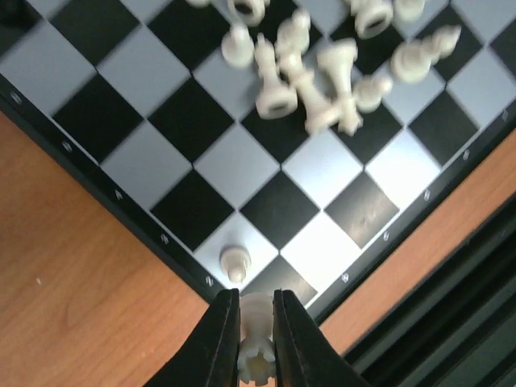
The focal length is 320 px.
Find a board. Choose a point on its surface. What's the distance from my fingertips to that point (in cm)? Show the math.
Where the fingertips would meet: at (257, 308), depth: about 9.5 cm
Board: at (126, 82), depth: about 15.2 cm
Forward = object depth - fingertip depth = 15.2 - 9.5 = 5.7 cm
Right of the fingertips: about -6.3 cm
Down from the fingertips: about -8.9 cm
Total distance = sqrt(forward^2 + right^2 + down^2) = sqrt(5.7^2 + (-6.3)^2 + (-8.9)^2) = 12.3 cm
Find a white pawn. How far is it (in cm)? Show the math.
Position in the image: (237, 46)
Opposite edges: (221, 45), (253, 45)
Span in the image = 253 - 221 = 32 px
Physical span: about 1.6 cm
Depth = focal length * physical span / span in the image = 320 * 1.6 / 32 = 16.0 cm
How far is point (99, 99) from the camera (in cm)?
15.1
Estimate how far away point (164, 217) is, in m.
0.16
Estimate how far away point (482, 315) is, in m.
0.20
